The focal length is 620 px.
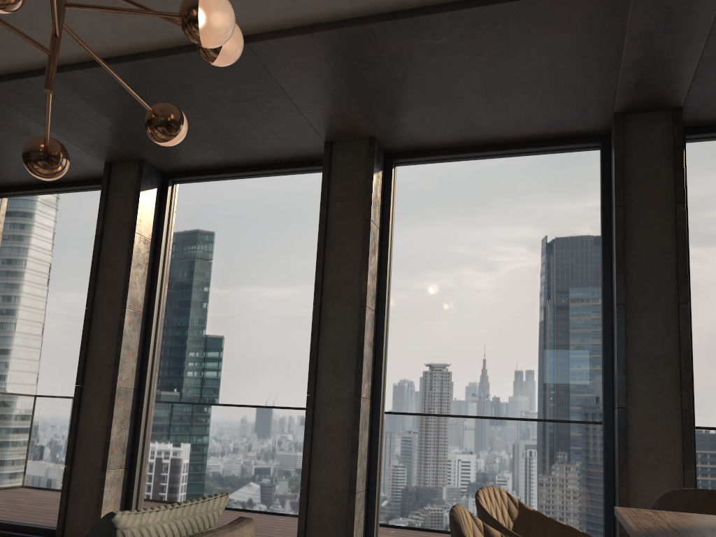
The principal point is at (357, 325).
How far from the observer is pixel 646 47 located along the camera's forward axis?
316cm

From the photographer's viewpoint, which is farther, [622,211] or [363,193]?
[363,193]

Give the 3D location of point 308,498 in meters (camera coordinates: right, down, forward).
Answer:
(-0.32, 1.12, 4.01)

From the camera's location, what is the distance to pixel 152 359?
4888 mm

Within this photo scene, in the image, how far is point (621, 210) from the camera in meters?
3.69

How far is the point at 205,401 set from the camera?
4674 mm

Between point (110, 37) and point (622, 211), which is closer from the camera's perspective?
point (110, 37)

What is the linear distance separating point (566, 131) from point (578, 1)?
128cm

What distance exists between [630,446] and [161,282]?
143 inches

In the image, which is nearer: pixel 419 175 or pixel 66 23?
pixel 66 23

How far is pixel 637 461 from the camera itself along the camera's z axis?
3.46 m

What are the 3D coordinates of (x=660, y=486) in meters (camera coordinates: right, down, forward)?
(1.67, 0.89, 3.40)

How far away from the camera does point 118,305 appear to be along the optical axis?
15.6ft

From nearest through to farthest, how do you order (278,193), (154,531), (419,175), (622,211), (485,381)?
(154,531) → (622,211) → (485,381) → (419,175) → (278,193)

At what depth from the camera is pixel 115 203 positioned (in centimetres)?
494

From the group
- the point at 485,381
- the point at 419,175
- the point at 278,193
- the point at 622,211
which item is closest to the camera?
the point at 622,211

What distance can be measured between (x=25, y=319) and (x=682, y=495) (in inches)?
202

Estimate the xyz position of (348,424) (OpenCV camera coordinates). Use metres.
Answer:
(-0.06, 0.65, 4.01)

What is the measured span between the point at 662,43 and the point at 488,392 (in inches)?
86.2

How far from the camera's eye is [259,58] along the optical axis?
11.3 ft

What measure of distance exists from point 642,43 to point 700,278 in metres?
1.46

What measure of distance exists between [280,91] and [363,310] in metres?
1.46

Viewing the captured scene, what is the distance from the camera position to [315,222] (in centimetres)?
465
